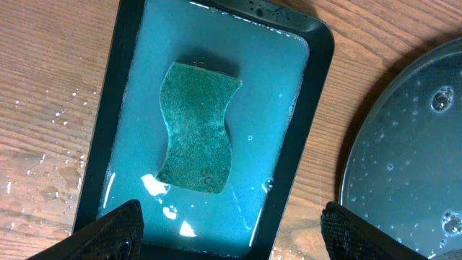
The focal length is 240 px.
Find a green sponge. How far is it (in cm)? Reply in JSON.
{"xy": [198, 89], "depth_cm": 21.5}
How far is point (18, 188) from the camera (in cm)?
23.3
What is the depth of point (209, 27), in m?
0.231
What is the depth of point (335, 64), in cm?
25.8
